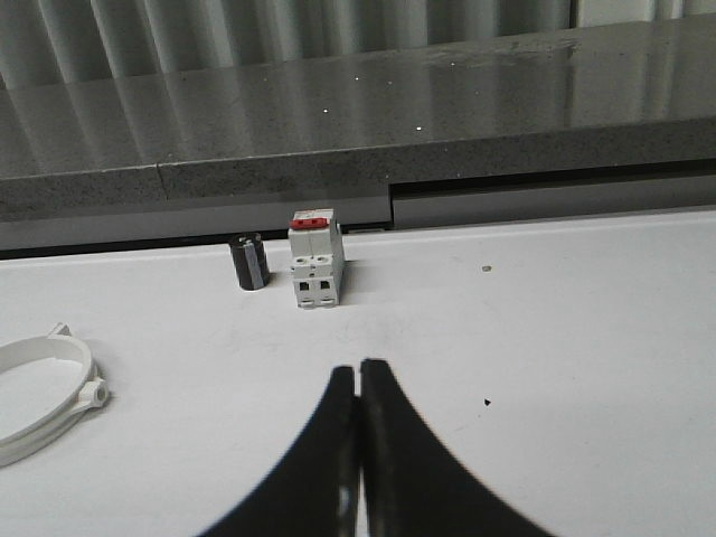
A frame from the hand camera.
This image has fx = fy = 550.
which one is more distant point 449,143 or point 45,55 point 45,55
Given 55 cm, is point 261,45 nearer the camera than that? nope
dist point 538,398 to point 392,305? 14.7 cm
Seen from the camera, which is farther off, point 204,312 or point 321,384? point 204,312
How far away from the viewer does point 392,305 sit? 45.9 cm
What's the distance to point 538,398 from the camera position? 34.9 cm
